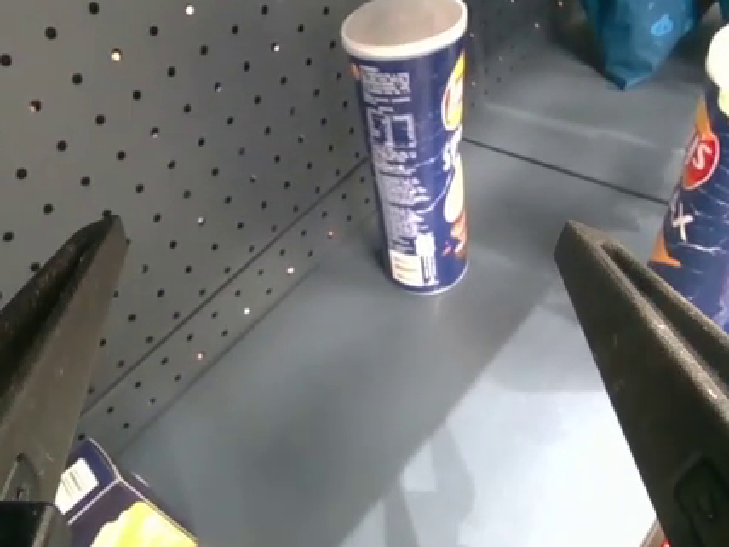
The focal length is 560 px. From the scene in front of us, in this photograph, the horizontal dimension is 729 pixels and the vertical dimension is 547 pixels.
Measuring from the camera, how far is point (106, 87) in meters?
0.279

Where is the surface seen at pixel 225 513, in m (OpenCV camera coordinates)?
(-0.090, 0.156, 0.352)

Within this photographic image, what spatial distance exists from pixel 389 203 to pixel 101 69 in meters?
0.202

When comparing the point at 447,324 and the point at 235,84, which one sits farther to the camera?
the point at 447,324

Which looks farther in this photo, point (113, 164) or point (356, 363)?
point (356, 363)

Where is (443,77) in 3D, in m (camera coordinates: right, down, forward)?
(0.045, -0.114, 0.330)

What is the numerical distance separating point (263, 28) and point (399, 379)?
0.823ft

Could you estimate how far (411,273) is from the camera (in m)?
0.432

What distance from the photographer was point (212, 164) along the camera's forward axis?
354 millimetres

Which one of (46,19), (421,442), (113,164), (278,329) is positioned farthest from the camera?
(278,329)

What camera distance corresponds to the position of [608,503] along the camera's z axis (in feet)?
1.100

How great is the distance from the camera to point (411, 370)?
0.404m

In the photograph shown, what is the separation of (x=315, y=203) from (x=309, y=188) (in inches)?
0.73

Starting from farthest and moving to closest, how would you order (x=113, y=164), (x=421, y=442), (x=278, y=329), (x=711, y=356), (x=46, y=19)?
(x=278, y=329) → (x=421, y=442) → (x=113, y=164) → (x=46, y=19) → (x=711, y=356)

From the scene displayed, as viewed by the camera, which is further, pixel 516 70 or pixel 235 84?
pixel 516 70

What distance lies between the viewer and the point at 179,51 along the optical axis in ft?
0.988

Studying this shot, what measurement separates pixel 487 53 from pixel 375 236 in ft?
0.685

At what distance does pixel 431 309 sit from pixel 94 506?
269 millimetres

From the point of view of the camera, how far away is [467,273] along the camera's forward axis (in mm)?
453

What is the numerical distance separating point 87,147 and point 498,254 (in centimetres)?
31.4

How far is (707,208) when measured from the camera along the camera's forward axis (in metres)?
0.256

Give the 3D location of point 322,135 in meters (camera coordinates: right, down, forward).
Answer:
(-0.033, -0.105, 0.420)

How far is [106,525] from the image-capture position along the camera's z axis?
26.8 cm
